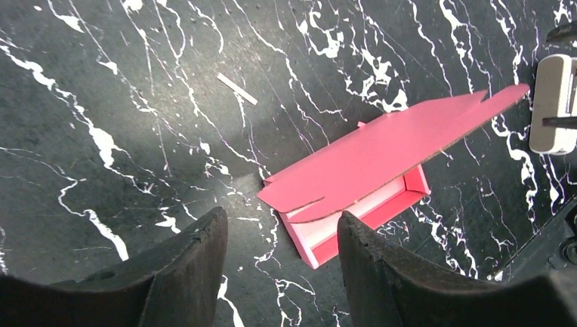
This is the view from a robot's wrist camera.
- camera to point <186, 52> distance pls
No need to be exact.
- 0.24 meters
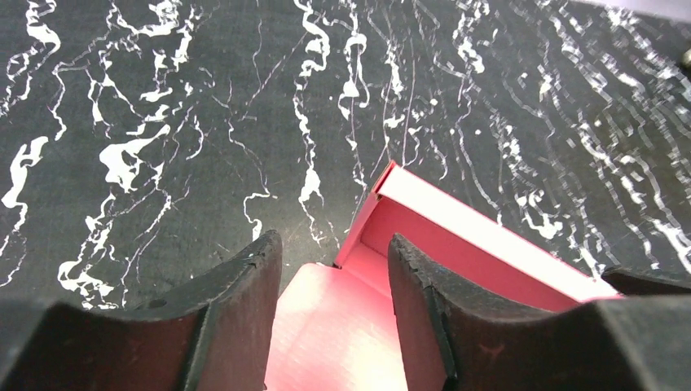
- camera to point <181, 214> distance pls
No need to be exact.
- 0.22 meters
